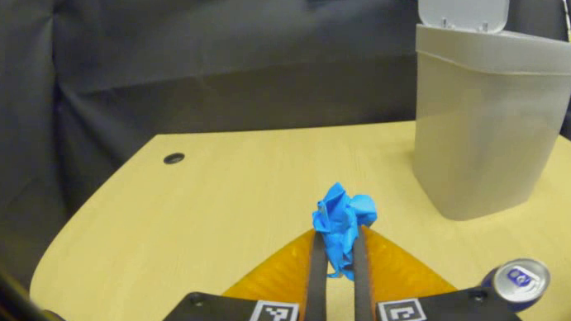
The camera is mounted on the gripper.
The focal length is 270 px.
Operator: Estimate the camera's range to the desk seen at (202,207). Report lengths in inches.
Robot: 18.4 inches
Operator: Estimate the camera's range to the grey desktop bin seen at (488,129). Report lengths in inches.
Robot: 9.6 inches
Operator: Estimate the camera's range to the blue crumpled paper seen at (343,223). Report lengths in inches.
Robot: 5.3 inches
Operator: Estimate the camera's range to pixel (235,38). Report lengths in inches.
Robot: 24.4 inches
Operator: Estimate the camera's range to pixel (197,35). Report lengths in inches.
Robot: 24.3 inches
